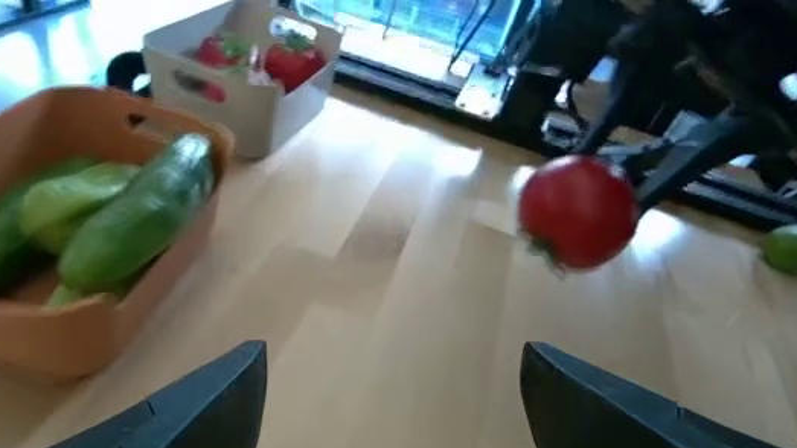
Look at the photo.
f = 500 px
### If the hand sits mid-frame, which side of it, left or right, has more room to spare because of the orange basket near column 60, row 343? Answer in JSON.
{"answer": "right"}

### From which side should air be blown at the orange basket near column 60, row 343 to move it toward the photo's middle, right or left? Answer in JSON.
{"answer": "left"}

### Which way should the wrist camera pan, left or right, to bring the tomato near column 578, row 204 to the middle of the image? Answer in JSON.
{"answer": "right"}

